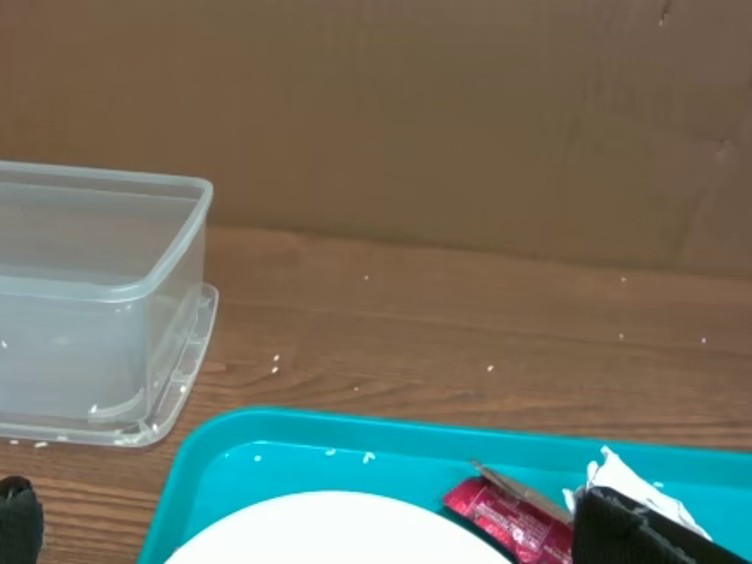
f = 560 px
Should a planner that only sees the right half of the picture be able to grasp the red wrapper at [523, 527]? yes
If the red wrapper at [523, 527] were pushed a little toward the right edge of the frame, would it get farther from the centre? yes
